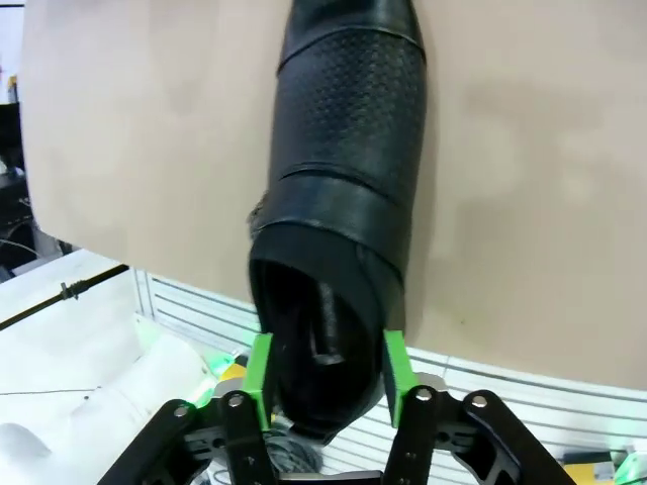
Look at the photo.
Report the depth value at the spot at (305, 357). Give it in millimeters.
From the viewpoint of this photo, the spot at (305, 357) is 174 millimeters away.
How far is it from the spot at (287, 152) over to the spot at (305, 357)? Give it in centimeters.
Measured in 3D, the distance from the spot at (287, 152) to the spot at (305, 357) is 9.7 centimeters.
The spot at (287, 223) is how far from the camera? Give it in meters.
The spot at (287, 223) appears at a camera distance of 0.145 meters.
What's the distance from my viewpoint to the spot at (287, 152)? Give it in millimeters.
In this image, the depth of the spot at (287, 152) is roughly 160 millimeters.
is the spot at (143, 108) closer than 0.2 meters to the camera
no
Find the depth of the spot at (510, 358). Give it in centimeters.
The depth of the spot at (510, 358) is 21.6 centimeters.
